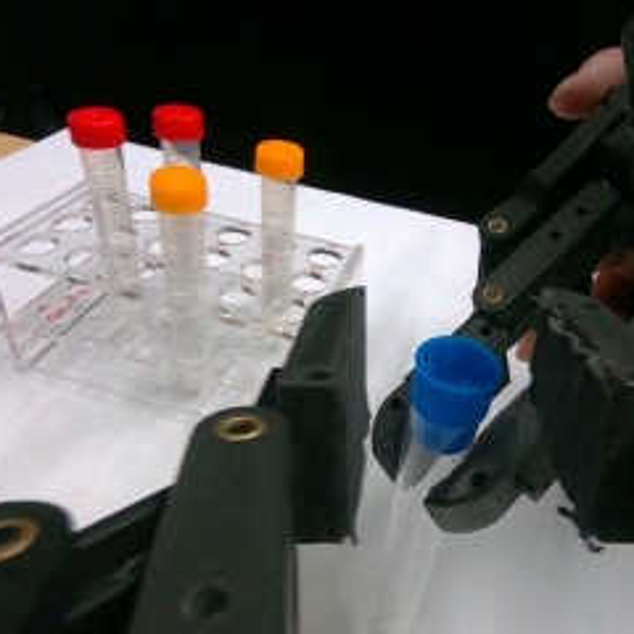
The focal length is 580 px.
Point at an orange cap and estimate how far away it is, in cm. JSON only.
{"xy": [178, 186], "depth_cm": 21.6}
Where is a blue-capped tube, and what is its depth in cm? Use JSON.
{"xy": [458, 368], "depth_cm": 11.0}
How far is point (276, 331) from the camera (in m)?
0.240
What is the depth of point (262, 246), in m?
0.281
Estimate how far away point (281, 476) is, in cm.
6.1
